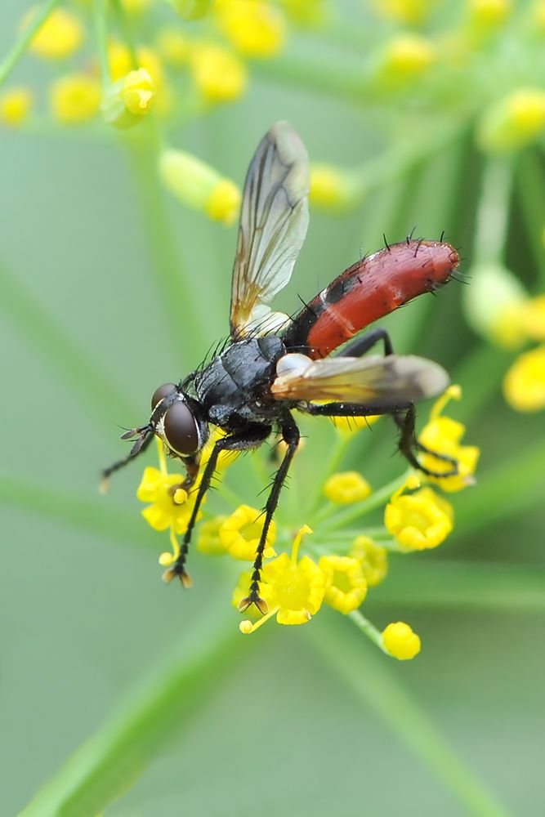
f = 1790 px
the tachinid fly at pixel (296, 346) distance from lens	4.8 cm.
distance from camera to the flower cluster at pixel (331, 546)	4.5 cm.
estimated depth of the spot at (209, 147)	6.0 cm.
